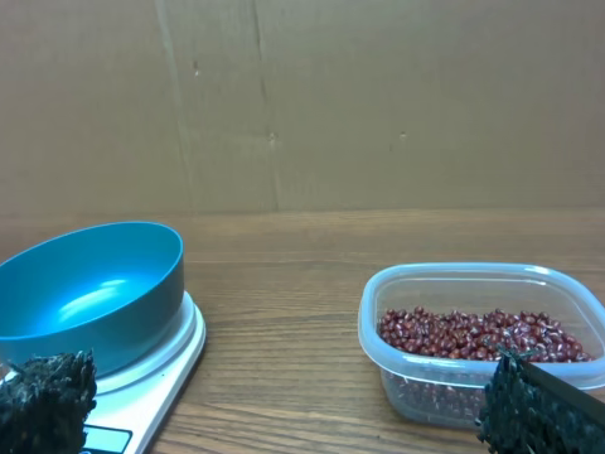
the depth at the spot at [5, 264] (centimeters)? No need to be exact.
The spot at [5, 264] sits about 35 centimetres away.
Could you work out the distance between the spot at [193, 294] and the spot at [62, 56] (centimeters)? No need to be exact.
45 centimetres
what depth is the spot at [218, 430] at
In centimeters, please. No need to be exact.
About 30 centimetres from the camera.
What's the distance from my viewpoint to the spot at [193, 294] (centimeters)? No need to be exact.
I'd estimate 46 centimetres.
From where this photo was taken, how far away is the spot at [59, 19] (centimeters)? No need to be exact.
That's 60 centimetres.
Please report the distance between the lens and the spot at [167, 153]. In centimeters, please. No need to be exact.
Its depth is about 65 centimetres.
